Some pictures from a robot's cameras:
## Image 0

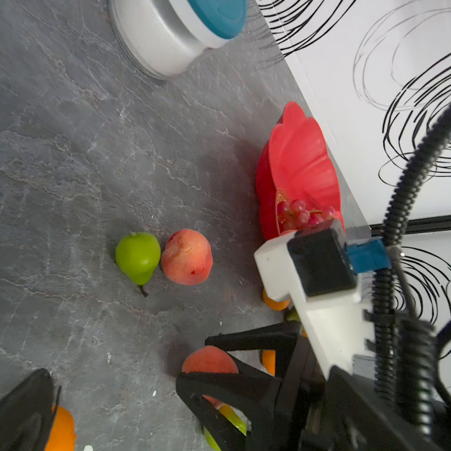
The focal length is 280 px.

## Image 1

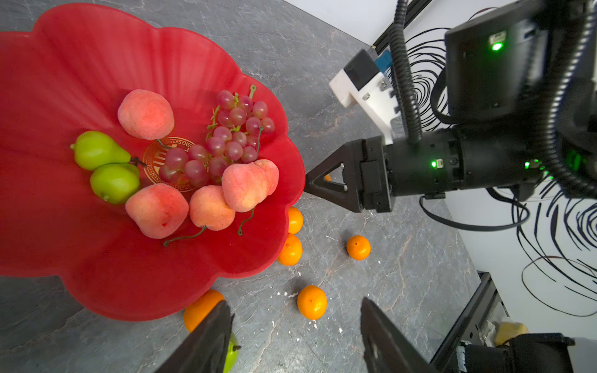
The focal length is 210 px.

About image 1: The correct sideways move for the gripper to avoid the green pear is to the right.
